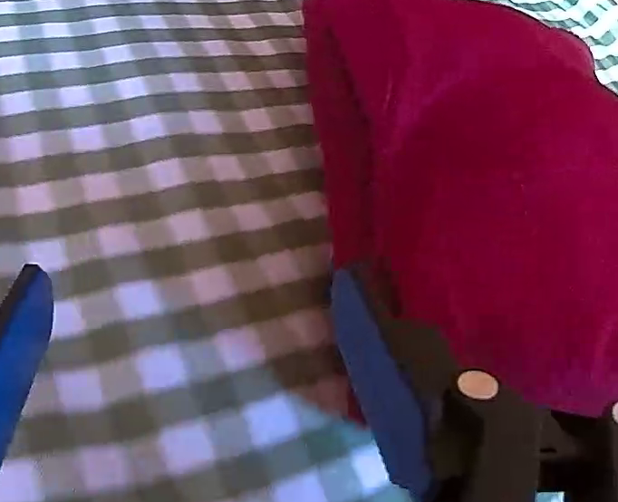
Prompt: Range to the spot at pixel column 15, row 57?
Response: Depth: 249mm.

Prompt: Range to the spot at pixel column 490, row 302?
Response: Depth: 165mm.

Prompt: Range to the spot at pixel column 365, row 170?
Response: Depth: 209mm.

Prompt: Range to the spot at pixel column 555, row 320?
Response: Depth: 165mm.

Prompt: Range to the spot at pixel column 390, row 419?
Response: Depth: 90mm.

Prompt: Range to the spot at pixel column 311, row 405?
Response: Depth: 188mm.

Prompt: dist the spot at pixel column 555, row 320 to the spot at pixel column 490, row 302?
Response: They're about 24mm apart.

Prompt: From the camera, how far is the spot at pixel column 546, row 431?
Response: Roughly 83mm from the viewpoint.

